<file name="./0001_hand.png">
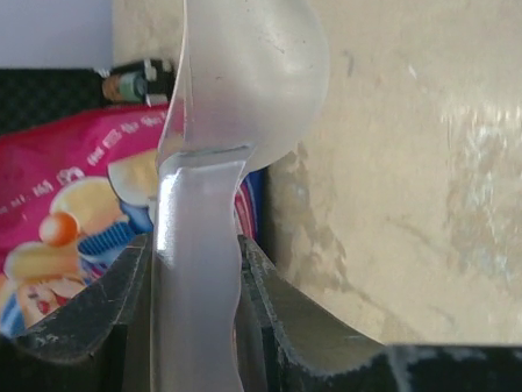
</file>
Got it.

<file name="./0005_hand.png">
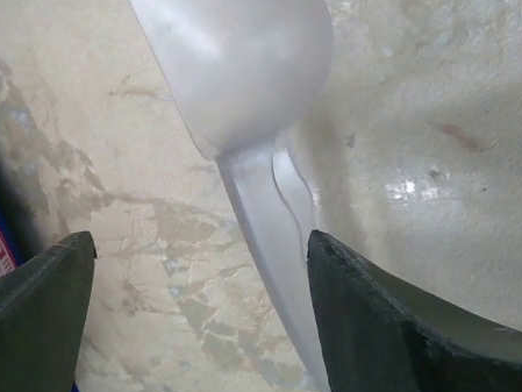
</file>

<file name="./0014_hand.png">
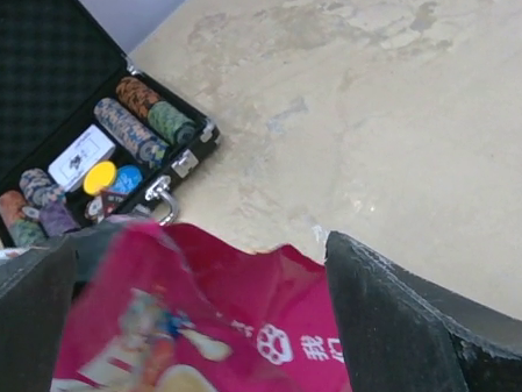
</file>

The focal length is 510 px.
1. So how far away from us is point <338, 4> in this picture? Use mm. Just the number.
673
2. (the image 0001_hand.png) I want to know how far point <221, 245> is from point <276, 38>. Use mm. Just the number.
57
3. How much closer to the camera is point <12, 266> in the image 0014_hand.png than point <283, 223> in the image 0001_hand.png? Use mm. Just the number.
316
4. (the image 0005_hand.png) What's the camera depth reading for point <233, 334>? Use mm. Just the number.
263
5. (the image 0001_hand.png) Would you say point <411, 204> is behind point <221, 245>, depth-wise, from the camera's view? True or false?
True.
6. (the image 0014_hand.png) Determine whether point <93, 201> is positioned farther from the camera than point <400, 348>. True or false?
True.
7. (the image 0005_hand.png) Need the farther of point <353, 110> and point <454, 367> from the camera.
point <353, 110>
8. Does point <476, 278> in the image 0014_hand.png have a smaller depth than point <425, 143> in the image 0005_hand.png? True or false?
False.
